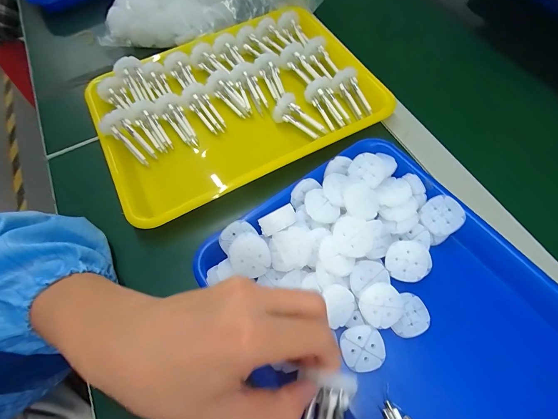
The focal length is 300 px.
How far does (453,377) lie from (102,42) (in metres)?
0.65

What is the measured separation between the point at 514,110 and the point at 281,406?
0.78 meters

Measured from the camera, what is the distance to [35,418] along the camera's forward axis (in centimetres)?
31.3

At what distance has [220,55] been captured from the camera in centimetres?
41.4

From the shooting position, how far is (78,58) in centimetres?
58.1

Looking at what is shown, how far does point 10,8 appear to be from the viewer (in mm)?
914

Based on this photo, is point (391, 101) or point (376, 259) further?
point (391, 101)

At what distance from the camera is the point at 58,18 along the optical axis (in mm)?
545

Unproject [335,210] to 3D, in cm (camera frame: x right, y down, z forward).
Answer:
(5.4, 0.1, 28.8)

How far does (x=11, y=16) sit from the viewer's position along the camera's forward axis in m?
0.92

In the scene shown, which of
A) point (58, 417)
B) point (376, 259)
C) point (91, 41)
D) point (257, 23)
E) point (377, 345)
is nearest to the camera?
point (377, 345)

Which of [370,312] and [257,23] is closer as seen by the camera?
[370,312]

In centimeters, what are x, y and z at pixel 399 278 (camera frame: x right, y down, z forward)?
(10.8, 6.2, 26.5)

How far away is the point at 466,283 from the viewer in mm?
282

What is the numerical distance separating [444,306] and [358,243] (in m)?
0.12

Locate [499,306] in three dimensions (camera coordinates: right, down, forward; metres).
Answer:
(0.202, 0.090, 0.272)

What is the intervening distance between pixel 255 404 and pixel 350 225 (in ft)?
0.51

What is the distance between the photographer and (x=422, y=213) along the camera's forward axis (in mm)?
286

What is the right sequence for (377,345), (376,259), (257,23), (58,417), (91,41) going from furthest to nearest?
1. (91,41)
2. (257,23)
3. (58,417)
4. (376,259)
5. (377,345)

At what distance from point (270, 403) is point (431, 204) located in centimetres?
22.2

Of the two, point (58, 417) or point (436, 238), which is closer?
point (436, 238)

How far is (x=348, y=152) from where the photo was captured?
0.32m

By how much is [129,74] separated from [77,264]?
26.2 cm
